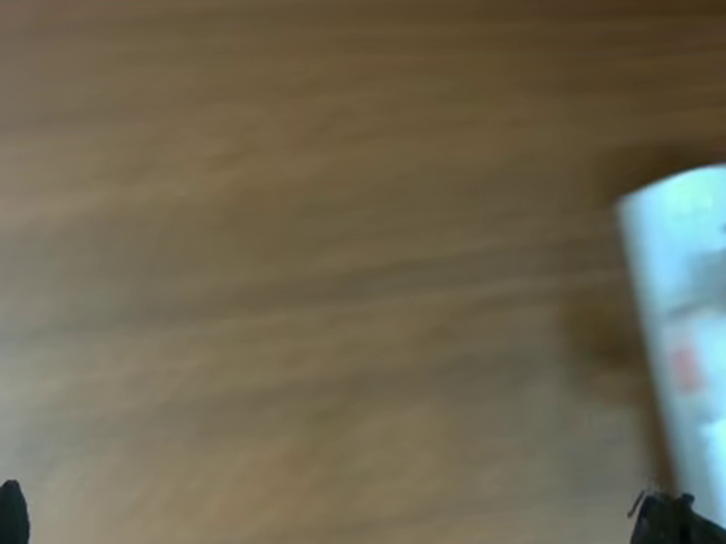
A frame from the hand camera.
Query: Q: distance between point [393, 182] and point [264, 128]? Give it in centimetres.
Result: 6.3 centimetres.
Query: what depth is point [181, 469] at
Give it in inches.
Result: 10.1 inches.
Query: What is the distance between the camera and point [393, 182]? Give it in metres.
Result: 0.286 metres.
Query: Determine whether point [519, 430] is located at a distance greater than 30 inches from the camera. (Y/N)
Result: N.
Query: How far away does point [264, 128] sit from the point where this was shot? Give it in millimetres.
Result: 280 millimetres.
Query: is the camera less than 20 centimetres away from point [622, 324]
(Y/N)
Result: N.
